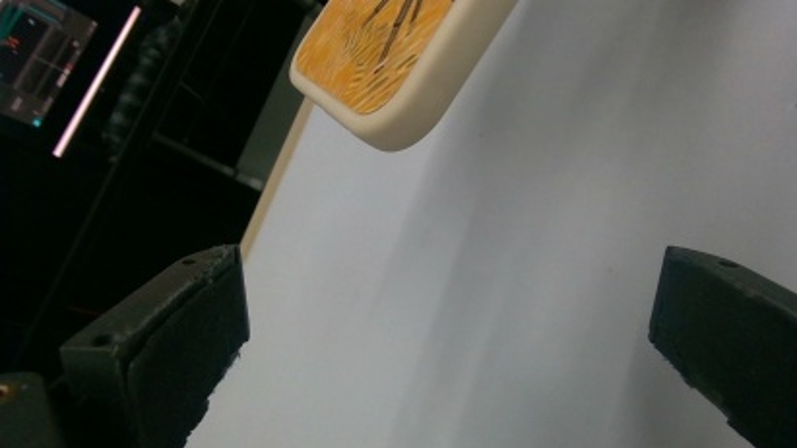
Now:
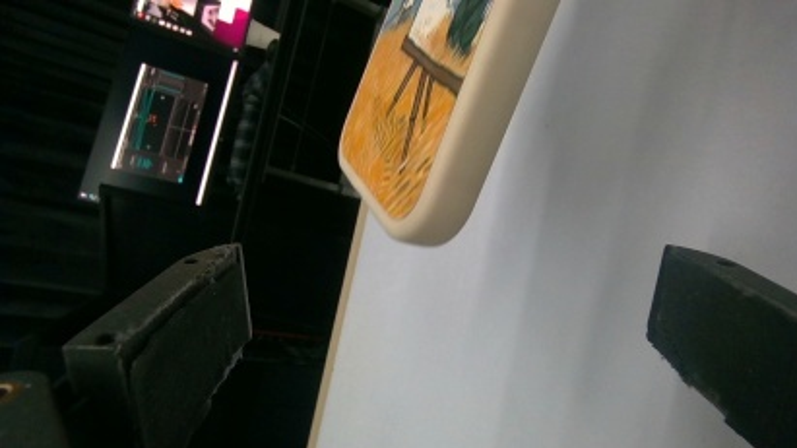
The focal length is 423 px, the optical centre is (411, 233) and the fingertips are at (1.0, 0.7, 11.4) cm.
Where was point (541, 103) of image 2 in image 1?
[476, 107]
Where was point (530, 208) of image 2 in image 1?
[449, 200]
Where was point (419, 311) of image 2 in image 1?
[319, 296]
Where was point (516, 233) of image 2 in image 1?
[432, 223]
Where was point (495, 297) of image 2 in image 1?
[404, 283]
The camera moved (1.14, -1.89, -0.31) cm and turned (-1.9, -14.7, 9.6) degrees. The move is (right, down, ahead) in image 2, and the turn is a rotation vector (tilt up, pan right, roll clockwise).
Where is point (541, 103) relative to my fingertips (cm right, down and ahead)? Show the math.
In image 1: (476, 107)
Lens distortion: small
Corrected for the turn = (476, 107) rotated by (1.9, 14.7, -9.6) degrees = (569, 63)
Parallax in y = 63 − 103 = -40 px
Pixels from centre = 63 − 233 = -170 px
Depth = (focal length × move down − pixels from centre × move ahead) ÷ parallax = (423 × (-1.89) − (-170) × (-0.31)) ÷ (-40) = (-799.47 − 52.7) ÷ (-40) = -852.17 ÷ (-40) = 21.3 cm
Right of the camera = (x − centre x) × depth ÷ focal length = (541 − 411) × 21.3 ÷ 423 = 6.5 cm
Down from the camera = (y − centre y) × depth ÷ focal length = (103 − 233) × 21.3 ÷ 423 = -6.5 cm
From the fingertips = (right, down, depth) − fingertips = (6.5, -6.5, 21.3) − (1.0, 0.7, 11.4) = (5.5, -7.2, 9.9) cm
Between the fingers? no
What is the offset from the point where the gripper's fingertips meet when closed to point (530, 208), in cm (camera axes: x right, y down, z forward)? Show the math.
In image 1: (449, 200)
Lens distortion: small
Corrected for the turn = (449, 200) rotated by (1.9, 14.7, -9.6) degrees = (556, 168)
Parallax in y = 168 − 208 = -40 px
Pixels from centre = 168 − 233 = -65 px
Depth = (focal length × move down − pixels from centre × move ahead) ÷ parallax = (423 × (-1.89) − (-65) × (-0.31)) ÷ (-40) = (-799.47 − 20.15) ÷ (-40) = -819.62 ÷ (-40) = 20.5 cm
Right of the camera = (x − centre x) × depth ÷ focal length = (530 − 411) × 20.5 ÷ 423 = 5.8 cm
Down from the camera = (y − centre y) × depth ÷ focal length = (208 − 233) × 20.5 ÷ 423 = -1.2 cm
From the fingertips = (right, down, depth) − fingertips = (5.8, -1.2, 20.5) − (1.0, 0.7, 11.4) = (4.8, -1.9, 9.1) cm
Between the fingers? no
